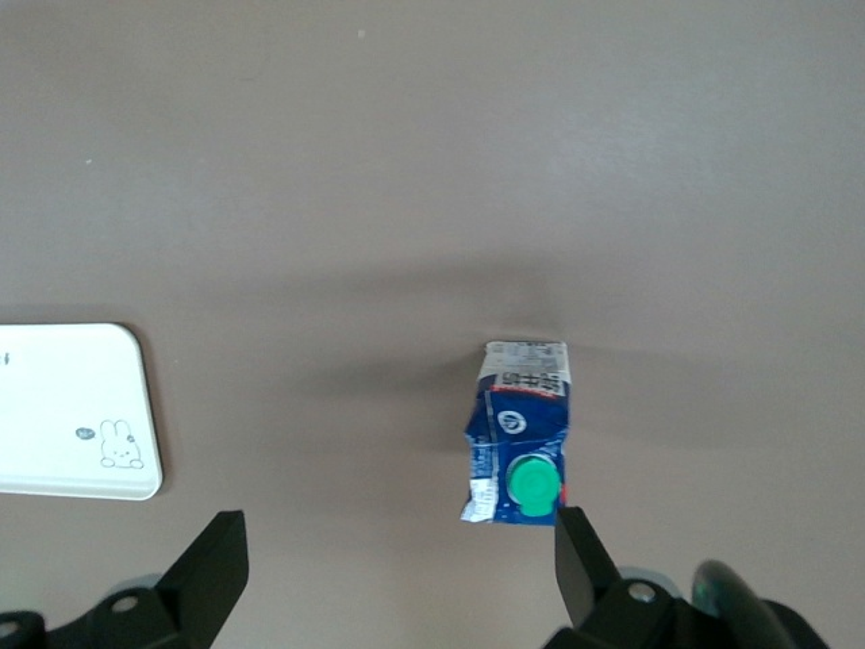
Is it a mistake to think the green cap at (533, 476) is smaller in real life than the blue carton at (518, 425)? no
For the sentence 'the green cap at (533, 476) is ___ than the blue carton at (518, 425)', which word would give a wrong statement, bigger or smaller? bigger
